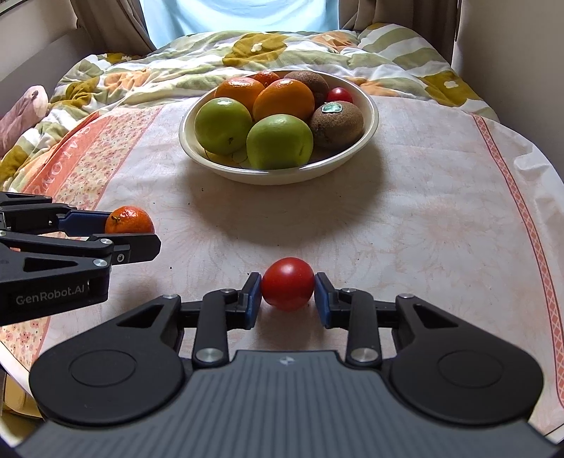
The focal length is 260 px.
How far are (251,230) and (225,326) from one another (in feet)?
0.43

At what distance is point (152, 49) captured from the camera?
47.75 inches

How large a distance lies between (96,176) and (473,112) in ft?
2.71

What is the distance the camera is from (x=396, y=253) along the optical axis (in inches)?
7.12

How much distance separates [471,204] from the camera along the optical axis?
7.90 inches

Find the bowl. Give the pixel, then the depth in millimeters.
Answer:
(370,105), 240 millimeters

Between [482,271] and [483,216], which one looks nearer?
[482,271]

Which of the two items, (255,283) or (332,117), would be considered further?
(332,117)

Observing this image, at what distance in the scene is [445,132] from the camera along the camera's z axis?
265mm

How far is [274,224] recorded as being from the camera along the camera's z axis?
0.673 feet

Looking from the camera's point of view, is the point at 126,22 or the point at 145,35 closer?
the point at 126,22

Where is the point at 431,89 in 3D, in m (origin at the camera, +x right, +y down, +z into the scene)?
(0.451, -0.394, 0.655)

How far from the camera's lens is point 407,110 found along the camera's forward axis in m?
0.29

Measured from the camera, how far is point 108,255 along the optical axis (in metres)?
0.11

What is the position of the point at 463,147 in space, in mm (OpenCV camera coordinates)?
(206, -81, 248)

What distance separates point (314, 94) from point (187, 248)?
7.85 inches

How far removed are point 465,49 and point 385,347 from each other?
1.39 m

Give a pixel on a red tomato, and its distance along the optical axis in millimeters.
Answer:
(287, 288), 130 millimeters

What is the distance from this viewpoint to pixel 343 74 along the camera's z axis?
69.3cm
